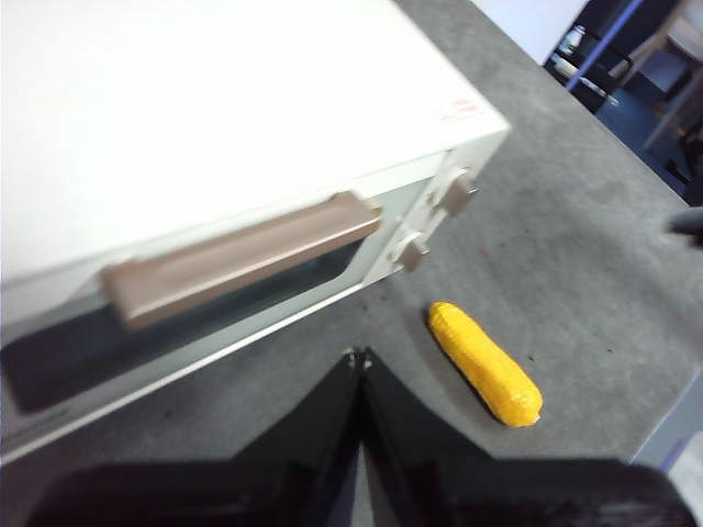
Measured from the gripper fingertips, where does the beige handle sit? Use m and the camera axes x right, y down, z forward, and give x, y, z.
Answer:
(-0.082, -0.020, 0.078)
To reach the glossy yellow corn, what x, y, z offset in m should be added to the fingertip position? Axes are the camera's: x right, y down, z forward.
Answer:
(0.127, 0.079, 0.311)
